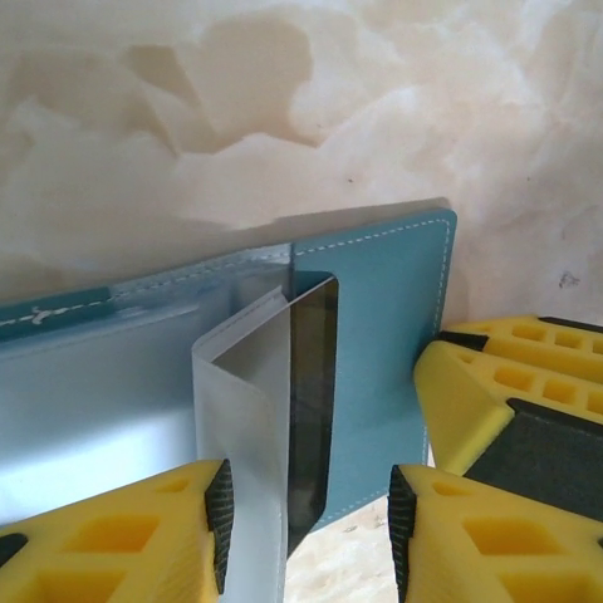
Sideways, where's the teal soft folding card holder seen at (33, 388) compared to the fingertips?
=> 2.3 in to the left.
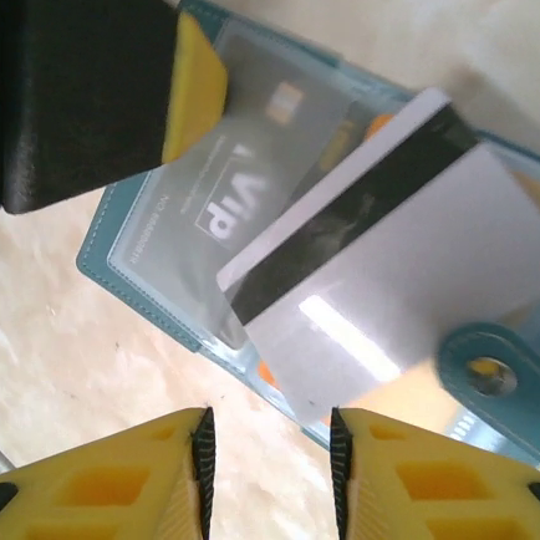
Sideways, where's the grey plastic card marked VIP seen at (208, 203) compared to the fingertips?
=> 0.8 in to the left.
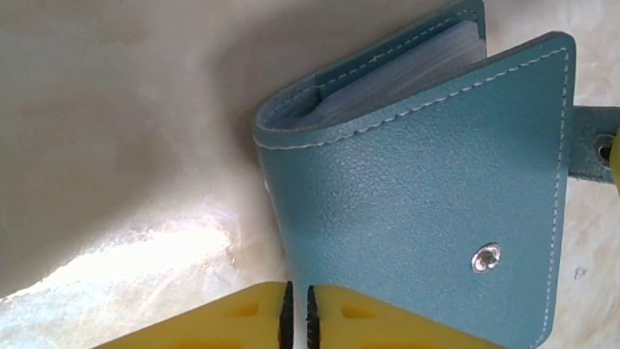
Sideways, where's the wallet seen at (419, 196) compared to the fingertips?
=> 1.0 in to the right.
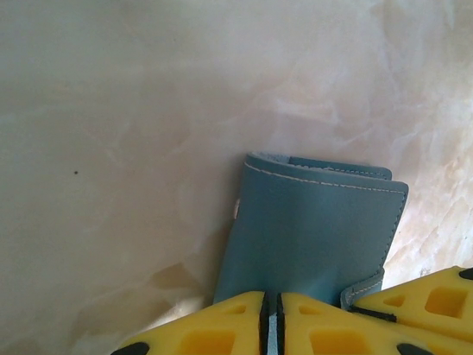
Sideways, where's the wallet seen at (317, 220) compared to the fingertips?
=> 0.5 in to the right.
